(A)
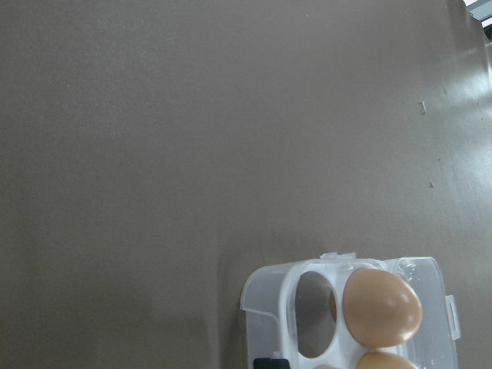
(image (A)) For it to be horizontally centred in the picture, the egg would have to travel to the left.
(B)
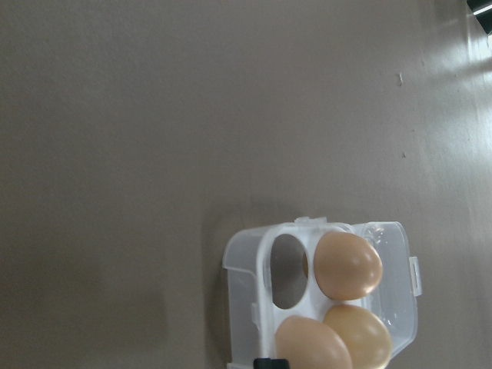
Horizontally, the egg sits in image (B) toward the right.
